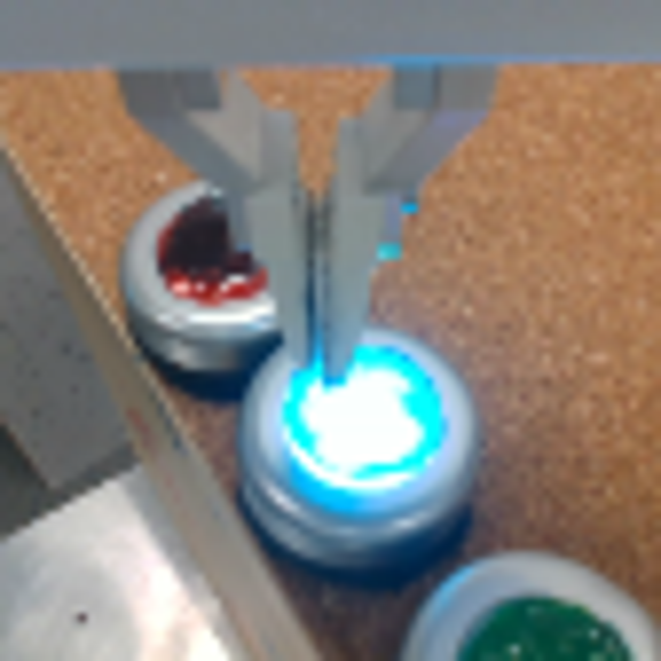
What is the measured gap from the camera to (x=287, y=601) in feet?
0.782

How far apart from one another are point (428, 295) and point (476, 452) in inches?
3.45

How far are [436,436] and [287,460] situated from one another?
40 millimetres

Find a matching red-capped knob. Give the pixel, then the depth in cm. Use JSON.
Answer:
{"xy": [208, 279], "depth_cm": 25.1}

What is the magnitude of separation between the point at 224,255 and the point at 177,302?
2.1cm

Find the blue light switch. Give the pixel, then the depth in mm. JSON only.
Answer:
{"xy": [365, 420], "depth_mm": 217}

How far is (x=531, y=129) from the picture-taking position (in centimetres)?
34.5

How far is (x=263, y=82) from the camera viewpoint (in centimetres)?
36.4

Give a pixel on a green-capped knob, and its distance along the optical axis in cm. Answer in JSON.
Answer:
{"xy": [507, 609], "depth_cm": 19.5}

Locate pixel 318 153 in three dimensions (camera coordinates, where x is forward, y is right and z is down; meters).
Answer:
(0.339, -0.008, -0.073)

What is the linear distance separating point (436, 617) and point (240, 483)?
0.081m

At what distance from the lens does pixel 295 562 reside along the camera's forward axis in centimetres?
23.3

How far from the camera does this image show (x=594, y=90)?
1.172 feet

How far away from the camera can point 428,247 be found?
12.19 inches

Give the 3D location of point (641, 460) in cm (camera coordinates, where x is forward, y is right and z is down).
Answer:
(25.9, 9.4, 4.0)

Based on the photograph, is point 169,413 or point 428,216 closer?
point 169,413

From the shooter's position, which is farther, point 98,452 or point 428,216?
point 98,452

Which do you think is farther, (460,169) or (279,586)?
(460,169)

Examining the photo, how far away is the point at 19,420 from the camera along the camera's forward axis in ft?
4.300

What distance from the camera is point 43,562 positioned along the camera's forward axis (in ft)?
2.154
